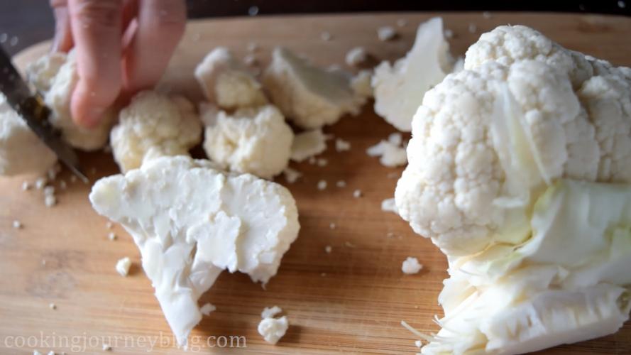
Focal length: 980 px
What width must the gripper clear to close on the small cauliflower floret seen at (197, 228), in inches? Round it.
3
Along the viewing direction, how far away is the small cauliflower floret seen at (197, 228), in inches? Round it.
16
